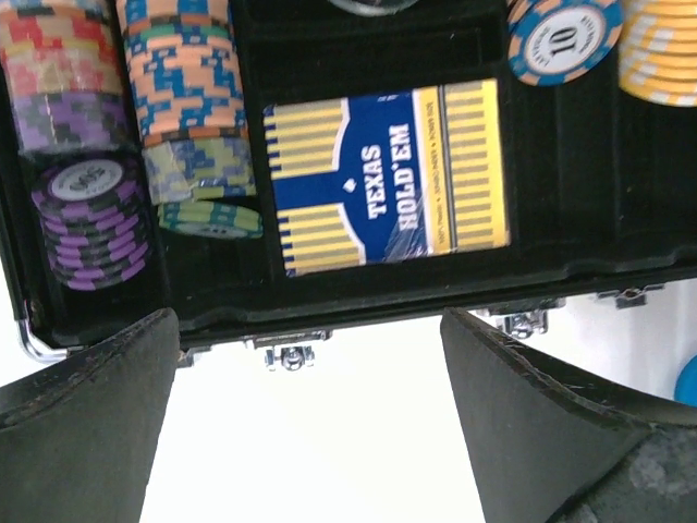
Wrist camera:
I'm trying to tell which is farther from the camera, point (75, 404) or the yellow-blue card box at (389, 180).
Depth comparison of point (75, 404) and the yellow-blue card box at (389, 180): the farther is the yellow-blue card box at (389, 180).

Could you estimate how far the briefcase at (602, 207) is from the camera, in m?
The z-distance from the camera to the briefcase at (602, 207) is 0.203 metres.

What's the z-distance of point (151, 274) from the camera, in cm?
From the viewpoint of this photo, point (151, 274) is 18.1 centimetres away.

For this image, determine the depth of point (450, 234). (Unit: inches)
In camera coordinates, point (450, 234) has a depth of 7.5 inches.

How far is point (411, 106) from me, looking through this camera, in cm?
The distance from the camera to point (411, 106) is 18.1 centimetres.

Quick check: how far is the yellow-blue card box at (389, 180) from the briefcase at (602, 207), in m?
The actual distance between the yellow-blue card box at (389, 180) and the briefcase at (602, 207) is close to 0.093 metres.

